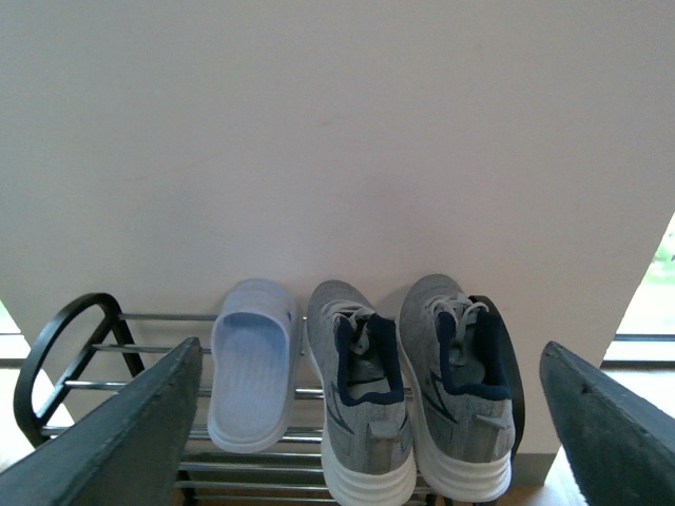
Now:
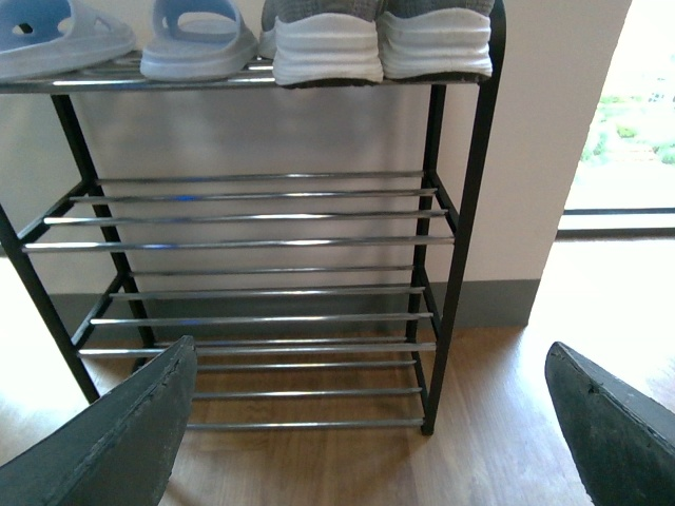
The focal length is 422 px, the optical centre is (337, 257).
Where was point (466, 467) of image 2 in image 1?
hidden
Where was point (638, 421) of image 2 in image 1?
on the gripper
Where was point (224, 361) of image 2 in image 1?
hidden
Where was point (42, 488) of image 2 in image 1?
on the gripper
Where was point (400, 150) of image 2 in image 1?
hidden
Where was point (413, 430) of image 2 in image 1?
hidden
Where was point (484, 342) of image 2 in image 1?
hidden
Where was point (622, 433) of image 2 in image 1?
on the gripper
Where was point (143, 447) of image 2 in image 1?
on the gripper
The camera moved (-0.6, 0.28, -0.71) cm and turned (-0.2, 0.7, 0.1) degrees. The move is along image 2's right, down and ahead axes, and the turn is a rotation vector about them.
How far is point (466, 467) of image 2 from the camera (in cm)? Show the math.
Match in image 1: hidden, so can't triangulate
Estimated depth ≈ 60.6 cm
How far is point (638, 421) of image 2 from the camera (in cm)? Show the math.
Match in image 1: it moves with the camera, so can't triangulate
Estimated depth ≈ 7.2 cm
